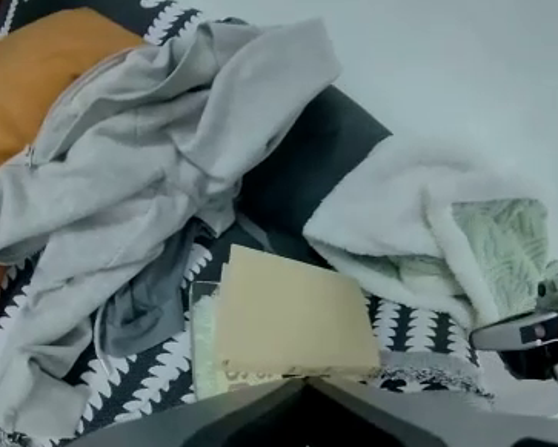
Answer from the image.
> Work out how far point [360, 135] is from point [461, 298]. Use millimeters.
337 millimetres
> From the camera, how far is point [478, 151]? Use millimeters.
288 millimetres
> Which is nearest the camera out of point [259, 137] and point [360, 135]?
point [259, 137]
> Determine whether point [305, 82] is located at a distance greater than 470 millimetres from the camera. Reply YES or NO.
NO
> How far does the camera sit from point [240, 76]? Use millimeters.
280 millimetres
> If you stretched a string from point [305, 82] straight to point [240, 76], how long would it be? Use millimeters.
85 millimetres
> From this vantage point, how far off is point [461, 298]? Use millimeters.
308 millimetres
